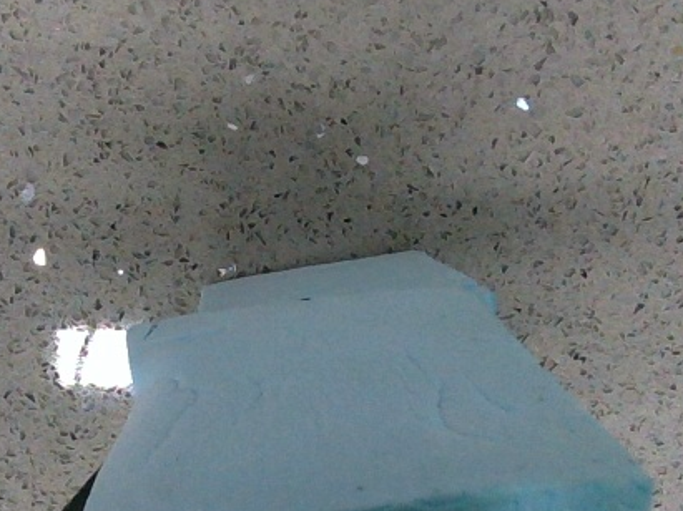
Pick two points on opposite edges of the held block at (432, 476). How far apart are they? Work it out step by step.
Physical span ≈ 5.2 cm
Endpoints: (98, 476), (647, 476)
Span in pixels = 647 - 98 = 549 px
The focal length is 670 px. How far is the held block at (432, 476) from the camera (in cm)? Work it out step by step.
Depth = focal length * physical span / span in pixels = 670 * 5.2 / 549 = 6.3 cm
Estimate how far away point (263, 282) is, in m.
0.173
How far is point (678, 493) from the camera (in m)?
0.199
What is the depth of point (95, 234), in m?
0.178
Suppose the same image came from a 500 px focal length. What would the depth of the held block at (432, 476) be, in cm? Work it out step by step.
Depth = focal length * physical span / span in pixels = 500 * 5.2 / 549 = 4.7 cm
